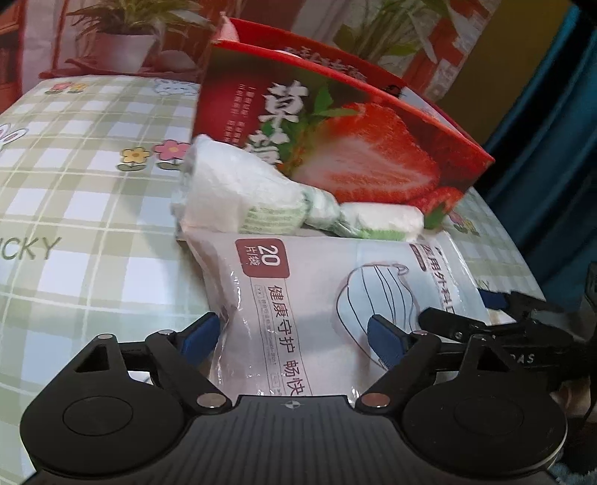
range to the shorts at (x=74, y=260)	No shorts in view.
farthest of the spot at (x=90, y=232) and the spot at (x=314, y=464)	The spot at (x=90, y=232).
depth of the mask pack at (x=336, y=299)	17 cm.
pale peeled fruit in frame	False.
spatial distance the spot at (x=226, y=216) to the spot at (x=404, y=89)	38 cm.
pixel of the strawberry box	(x=355, y=149)
